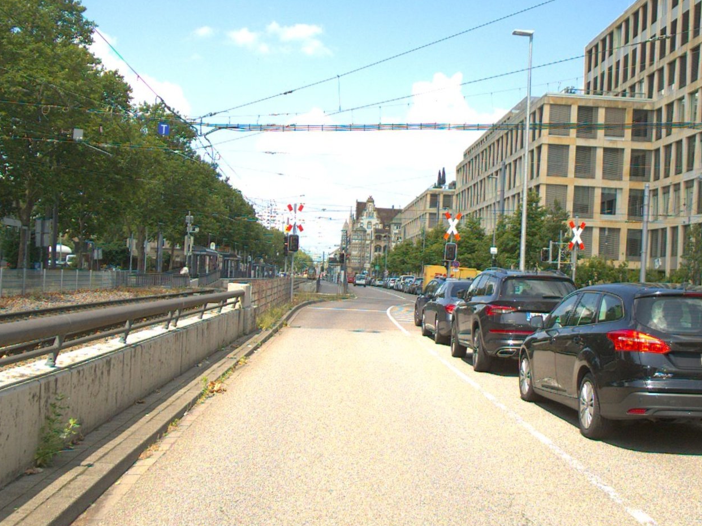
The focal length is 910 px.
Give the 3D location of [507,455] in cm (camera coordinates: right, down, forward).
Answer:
(132, 155, 770)

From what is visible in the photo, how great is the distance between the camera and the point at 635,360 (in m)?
8.29

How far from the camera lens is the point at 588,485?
6.72m

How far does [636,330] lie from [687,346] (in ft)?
1.49

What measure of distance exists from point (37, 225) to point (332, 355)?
57.2 meters

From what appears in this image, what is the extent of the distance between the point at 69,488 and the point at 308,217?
3770cm

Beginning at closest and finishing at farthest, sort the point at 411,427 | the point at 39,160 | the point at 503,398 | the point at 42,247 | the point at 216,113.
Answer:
the point at 411,427
the point at 503,398
the point at 216,113
the point at 39,160
the point at 42,247

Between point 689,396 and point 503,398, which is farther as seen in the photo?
point 503,398

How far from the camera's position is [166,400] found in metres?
9.68

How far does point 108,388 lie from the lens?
808 cm

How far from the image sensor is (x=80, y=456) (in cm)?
668

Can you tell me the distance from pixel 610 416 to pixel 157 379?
4982mm

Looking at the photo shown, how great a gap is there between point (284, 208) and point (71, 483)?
123 feet

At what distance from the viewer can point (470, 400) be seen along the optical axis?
11217 mm

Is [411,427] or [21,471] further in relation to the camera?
[411,427]

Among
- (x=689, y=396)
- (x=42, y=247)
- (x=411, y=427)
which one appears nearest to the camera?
(x=689, y=396)

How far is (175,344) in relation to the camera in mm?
11464

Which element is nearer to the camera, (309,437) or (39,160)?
(309,437)

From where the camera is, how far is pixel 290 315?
31.1m

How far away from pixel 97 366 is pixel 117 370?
734mm

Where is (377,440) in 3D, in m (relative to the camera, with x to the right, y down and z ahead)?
(0.24, 1.53, 8.22)

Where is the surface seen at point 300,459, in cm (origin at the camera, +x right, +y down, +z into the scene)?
(-41, 151, 737)

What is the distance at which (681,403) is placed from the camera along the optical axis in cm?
803
